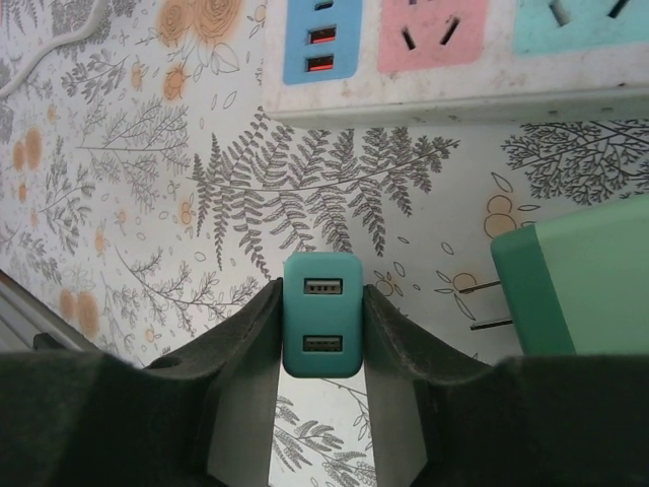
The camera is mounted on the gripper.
For the longest reach from an image edge to the white power strip, should the arm enter from the right or left edge? -> left
If the image is given a quarter turn clockwise, would the white power strip end up below or above the smaller green USB block seen at (322, 281)? -> below
With y measured upward from the image's bottom edge, is the y of the white power strip less than the y of the smaller green USB block seen at (322, 281)? -> no
If this photo were flipped upside down, would the smaller green USB block seen at (322, 281) appear below the white power strip? -> no
